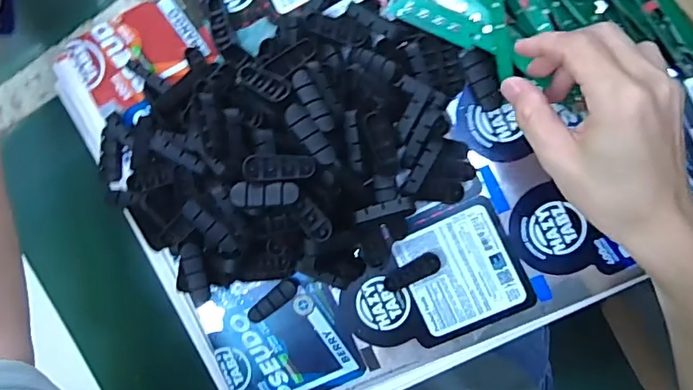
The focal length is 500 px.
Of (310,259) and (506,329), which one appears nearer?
(310,259)

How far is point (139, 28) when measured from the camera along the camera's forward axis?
0.418 meters

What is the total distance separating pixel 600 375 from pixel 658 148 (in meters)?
1.082

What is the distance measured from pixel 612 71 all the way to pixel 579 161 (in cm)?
5.2

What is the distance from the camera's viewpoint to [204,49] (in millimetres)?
414

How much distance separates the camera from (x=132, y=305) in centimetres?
47.4

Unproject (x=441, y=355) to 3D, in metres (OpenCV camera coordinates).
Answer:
(0.076, 0.130, 0.408)

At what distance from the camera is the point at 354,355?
41.1 cm

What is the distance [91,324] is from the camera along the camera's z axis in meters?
0.453

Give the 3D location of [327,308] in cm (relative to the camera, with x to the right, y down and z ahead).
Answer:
(-1.7, 9.5, 41.6)

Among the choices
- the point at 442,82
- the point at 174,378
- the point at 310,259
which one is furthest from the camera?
the point at 174,378

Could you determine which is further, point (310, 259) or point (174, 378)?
point (174, 378)

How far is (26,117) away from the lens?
0.436 metres

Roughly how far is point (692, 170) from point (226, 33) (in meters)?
0.365

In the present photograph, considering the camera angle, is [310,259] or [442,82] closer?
[310,259]

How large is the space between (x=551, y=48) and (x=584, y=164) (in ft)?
0.229

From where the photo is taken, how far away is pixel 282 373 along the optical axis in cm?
41.6

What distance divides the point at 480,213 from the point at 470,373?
0.163 m

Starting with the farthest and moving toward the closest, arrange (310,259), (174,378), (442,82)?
(174,378) > (442,82) > (310,259)

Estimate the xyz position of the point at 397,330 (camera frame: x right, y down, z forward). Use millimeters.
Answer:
(41, 111, 410)

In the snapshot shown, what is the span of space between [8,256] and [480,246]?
350mm

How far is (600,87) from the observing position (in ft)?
0.955

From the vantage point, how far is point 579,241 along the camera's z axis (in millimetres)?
398
